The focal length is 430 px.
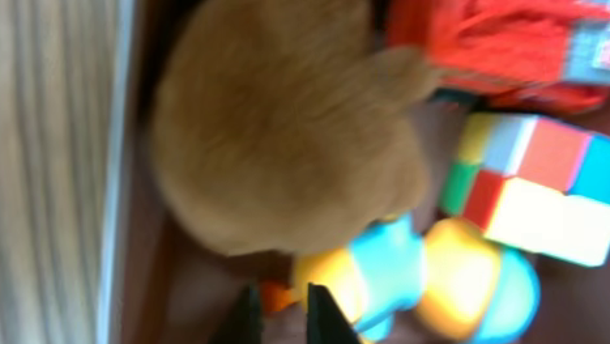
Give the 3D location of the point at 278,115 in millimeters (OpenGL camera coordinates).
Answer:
(-7, 16, -116)

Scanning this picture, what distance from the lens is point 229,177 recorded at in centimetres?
11.5

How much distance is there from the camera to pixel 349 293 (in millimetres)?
169

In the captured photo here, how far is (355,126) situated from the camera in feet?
0.401

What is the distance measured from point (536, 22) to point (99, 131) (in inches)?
7.24

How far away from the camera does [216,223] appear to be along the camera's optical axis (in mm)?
121

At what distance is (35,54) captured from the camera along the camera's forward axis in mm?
185

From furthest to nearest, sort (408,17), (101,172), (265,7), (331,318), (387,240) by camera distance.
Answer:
(101,172)
(387,240)
(408,17)
(265,7)
(331,318)

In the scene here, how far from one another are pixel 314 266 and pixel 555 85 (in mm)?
113

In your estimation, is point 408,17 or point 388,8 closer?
point 408,17

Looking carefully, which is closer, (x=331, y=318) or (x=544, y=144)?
(x=331, y=318)

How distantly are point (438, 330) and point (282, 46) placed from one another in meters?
0.140

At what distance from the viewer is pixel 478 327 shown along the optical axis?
178 mm

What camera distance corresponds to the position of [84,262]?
0.668ft

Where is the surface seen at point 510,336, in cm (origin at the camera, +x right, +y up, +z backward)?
(8.5, -6.8, -18.3)

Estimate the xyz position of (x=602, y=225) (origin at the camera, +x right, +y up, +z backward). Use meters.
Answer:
(0.118, -0.021, -0.173)

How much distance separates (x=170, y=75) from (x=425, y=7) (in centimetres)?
8.7

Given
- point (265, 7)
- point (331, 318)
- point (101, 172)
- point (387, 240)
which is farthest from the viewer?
point (101, 172)

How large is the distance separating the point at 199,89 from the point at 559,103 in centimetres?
13.7

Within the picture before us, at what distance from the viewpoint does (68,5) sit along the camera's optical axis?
0.602 feet

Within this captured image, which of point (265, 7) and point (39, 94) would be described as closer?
point (265, 7)

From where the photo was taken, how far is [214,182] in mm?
115

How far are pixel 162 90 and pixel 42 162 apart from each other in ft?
0.387
